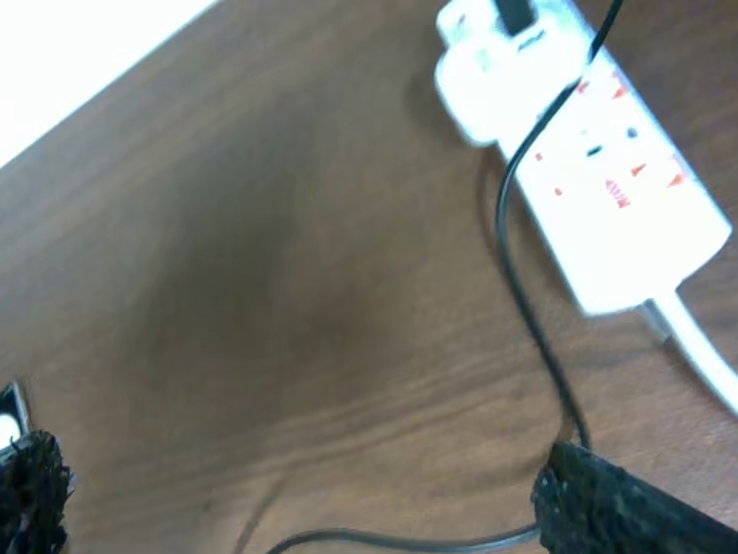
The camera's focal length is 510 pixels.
Please find the distance between the white adapter and the gripper's fingertips. [centimeters]
20.7
